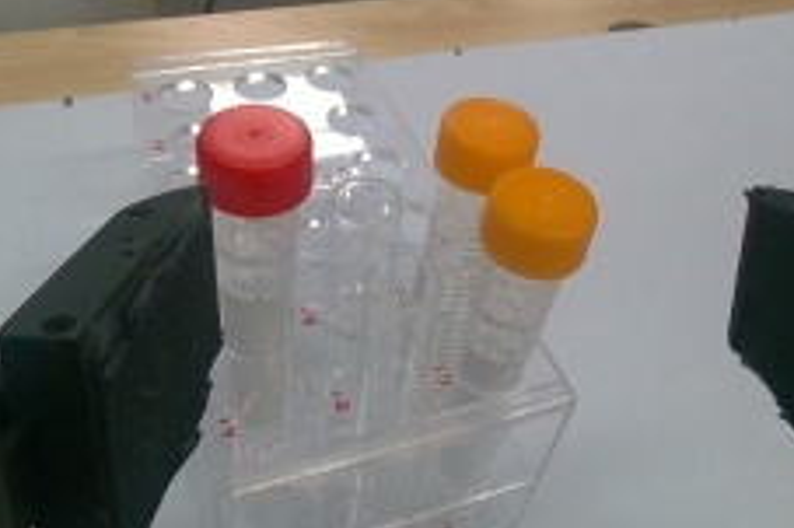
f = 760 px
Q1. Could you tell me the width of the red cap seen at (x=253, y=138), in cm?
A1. roughly 2.0 centimetres

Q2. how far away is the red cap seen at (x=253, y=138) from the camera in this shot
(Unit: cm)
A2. roughly 13.6 centimetres

